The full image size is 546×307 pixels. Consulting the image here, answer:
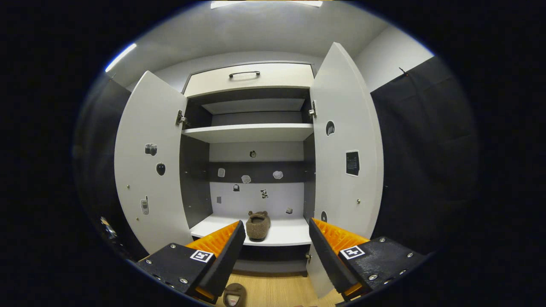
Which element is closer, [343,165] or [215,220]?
[343,165]

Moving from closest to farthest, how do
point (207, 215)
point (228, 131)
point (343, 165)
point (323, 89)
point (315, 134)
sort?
point (343, 165) → point (323, 89) → point (315, 134) → point (228, 131) → point (207, 215)

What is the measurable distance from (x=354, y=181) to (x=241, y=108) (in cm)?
64.9

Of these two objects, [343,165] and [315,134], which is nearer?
[343,165]

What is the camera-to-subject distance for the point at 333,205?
0.254 metres

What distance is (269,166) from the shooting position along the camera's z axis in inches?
27.18

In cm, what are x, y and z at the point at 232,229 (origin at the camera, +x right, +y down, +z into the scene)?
(-4.5, 8.8, 12.3)

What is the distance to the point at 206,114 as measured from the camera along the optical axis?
0.620m

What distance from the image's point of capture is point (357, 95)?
15.3cm

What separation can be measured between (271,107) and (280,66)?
0.251 metres

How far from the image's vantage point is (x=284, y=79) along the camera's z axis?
433 mm

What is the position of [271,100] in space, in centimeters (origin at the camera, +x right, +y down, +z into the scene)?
(-1.3, -28.9, 56.4)

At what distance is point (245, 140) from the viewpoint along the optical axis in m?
0.649

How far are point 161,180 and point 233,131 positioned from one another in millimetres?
322

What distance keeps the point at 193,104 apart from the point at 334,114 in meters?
0.559

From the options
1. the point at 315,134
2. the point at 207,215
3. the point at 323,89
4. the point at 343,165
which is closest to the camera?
the point at 343,165

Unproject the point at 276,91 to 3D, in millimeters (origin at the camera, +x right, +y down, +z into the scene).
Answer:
(9, -288, 471)

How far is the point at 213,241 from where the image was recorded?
0.294 ft

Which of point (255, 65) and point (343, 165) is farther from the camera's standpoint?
point (255, 65)

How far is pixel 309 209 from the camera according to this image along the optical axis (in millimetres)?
519

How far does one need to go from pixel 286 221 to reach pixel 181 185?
509 millimetres

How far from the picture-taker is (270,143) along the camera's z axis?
2.307 ft

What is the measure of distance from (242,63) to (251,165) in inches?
22.26
